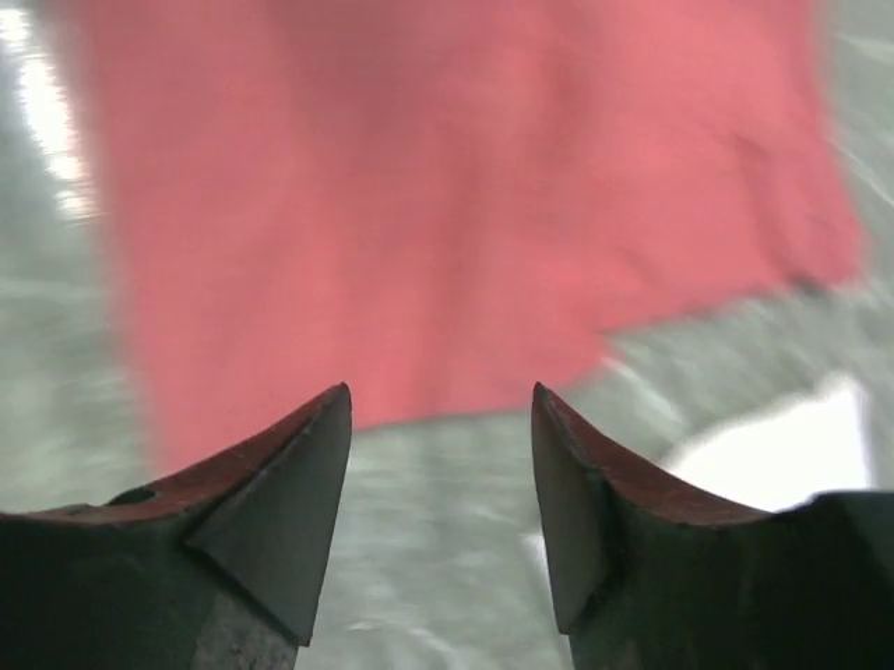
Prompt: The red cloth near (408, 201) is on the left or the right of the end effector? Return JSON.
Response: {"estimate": "left"}

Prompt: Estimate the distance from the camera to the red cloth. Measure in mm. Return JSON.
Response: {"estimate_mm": 258}

